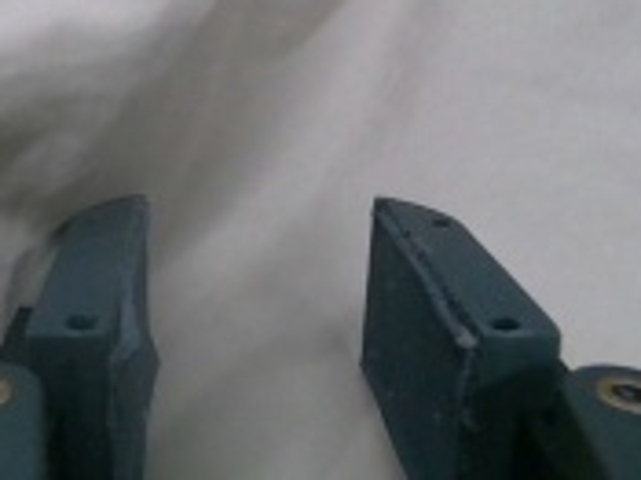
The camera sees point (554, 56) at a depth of 148 millimeters.
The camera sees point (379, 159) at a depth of 121 millimeters.
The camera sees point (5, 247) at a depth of 88 millimeters.
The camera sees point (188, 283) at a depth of 99 millimeters.
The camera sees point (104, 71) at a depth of 90 millimeters.
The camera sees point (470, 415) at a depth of 73 millimeters.
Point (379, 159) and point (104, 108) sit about 45 millimeters from each other.
